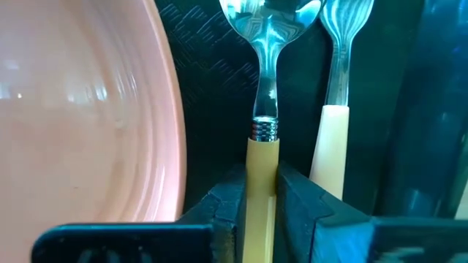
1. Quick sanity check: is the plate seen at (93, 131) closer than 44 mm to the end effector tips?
no
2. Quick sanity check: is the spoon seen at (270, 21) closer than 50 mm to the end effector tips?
no
